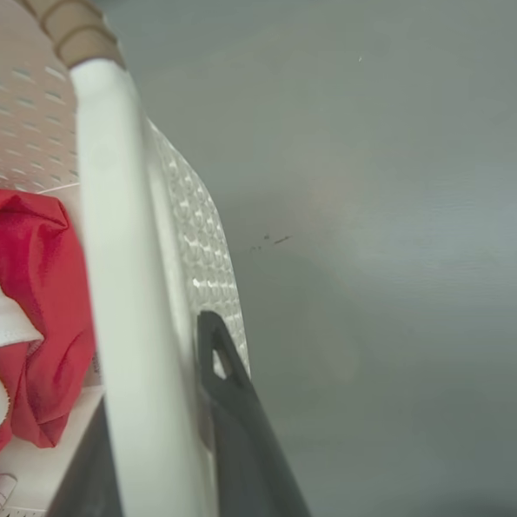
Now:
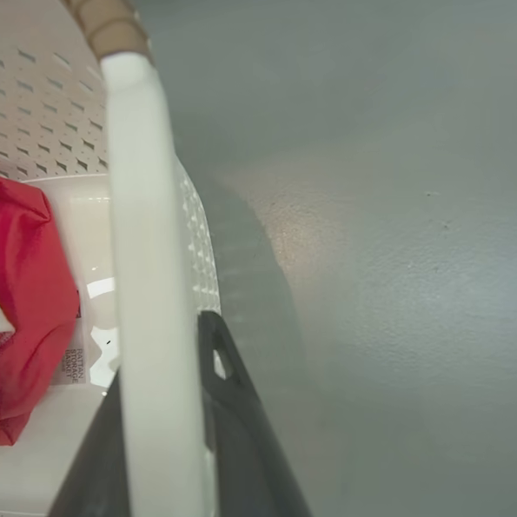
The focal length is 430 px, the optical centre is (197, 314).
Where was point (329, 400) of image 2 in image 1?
[337, 129]
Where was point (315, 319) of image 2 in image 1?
[324, 85]
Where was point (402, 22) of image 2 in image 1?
out of view
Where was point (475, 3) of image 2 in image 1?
out of view
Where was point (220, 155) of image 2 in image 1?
[259, 5]
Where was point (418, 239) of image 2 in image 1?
[378, 24]
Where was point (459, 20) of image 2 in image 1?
out of view
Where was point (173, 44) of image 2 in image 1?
out of view
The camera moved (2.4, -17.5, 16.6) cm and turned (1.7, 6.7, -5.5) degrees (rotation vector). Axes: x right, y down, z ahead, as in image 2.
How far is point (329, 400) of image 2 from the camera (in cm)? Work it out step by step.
In image 1: (337, 129)
Lens distortion: small
Corrected for the turn = (337, 129) rotated by (-1.7, -6.7, 5.5) degrees = (298, 161)
Shift in y = 161 - 400 = -239 px
Pixels from centre = 161 - 314 = -153 px
Depth = (focal length * move down - pixels from centre * move ahead) / shift = (430 * (-17.5) - (-153) * 16.6) / (-239) = (-7525 - (-2539.8)) / (-239) = -4985.2 / (-239) = 20.9 cm
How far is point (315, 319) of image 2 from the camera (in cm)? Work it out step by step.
In image 1: (324, 85)
Lens distortion: small
Corrected for the turn = (324, 85) rotated by (-1.7, -6.7, 5.5) degrees = (289, 118)
Shift in y = 118 - 319 = -201 px
Pixels from centre = 118 - 314 = -196 px
Depth = (focal length * move down - pixels from centre * move ahead) / shift = (430 * (-17.5) - (-196) * 16.6) / (-201) = (-7525 - (-3253.6)) / (-201) = -4271.4 / (-201) = 21.3 cm
